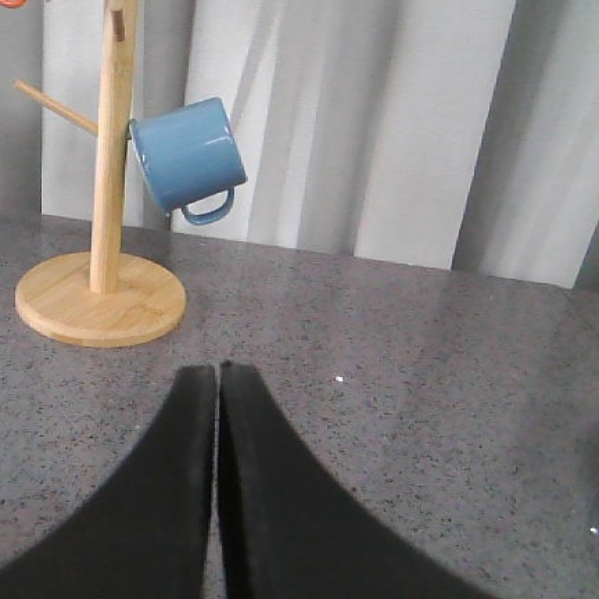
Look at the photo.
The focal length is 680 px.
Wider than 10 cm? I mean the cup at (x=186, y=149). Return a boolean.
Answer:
false
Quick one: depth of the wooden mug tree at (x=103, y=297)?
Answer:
approximately 52.5 cm
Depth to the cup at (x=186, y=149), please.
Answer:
approximately 46.5 cm
